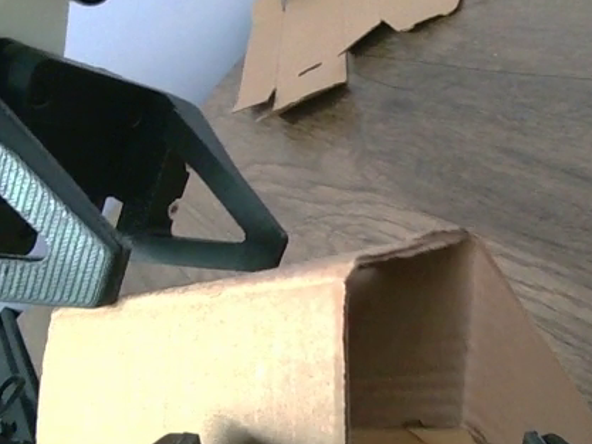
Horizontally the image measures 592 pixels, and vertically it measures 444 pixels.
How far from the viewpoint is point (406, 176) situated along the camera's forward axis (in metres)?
0.433

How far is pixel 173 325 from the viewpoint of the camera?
0.109 meters

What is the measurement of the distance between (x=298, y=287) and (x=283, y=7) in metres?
0.736

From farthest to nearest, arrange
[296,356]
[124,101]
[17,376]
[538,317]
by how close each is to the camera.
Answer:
[17,376]
[538,317]
[124,101]
[296,356]

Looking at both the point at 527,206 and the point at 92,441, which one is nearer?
the point at 92,441

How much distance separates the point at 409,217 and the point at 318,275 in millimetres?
325

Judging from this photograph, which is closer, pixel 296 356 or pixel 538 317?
pixel 296 356

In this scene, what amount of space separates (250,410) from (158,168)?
0.139 m

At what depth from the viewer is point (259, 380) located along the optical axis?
9.4 centimetres

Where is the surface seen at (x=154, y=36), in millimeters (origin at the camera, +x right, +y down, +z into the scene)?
(-183, -242, 766)

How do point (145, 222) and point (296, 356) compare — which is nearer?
point (296, 356)

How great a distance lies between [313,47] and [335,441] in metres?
0.615

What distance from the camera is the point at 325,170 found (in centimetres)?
50.3

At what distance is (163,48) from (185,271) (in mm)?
368

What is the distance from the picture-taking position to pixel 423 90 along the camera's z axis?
0.485 meters

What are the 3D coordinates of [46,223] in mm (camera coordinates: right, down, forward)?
(-53, 1, 123)

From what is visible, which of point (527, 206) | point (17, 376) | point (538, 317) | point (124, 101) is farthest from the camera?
point (17, 376)

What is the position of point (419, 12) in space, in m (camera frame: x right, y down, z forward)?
(0.122, -0.205, 0.548)

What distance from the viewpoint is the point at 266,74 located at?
671mm

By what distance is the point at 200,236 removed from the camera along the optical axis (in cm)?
56.7

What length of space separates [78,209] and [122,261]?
0.015 m

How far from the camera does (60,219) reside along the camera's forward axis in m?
0.122

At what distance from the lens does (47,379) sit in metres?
0.131
